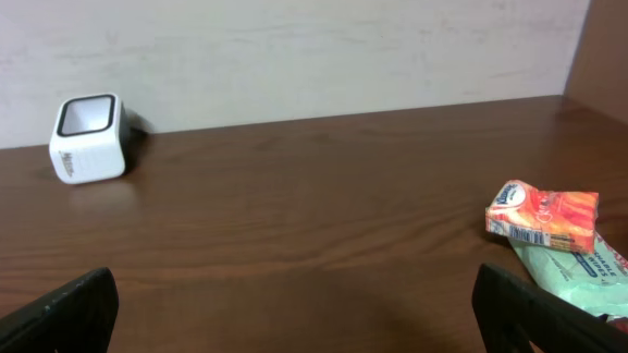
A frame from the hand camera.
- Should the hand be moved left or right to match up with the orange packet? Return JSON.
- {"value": "right"}
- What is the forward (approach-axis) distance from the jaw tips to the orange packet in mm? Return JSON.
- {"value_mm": 170}
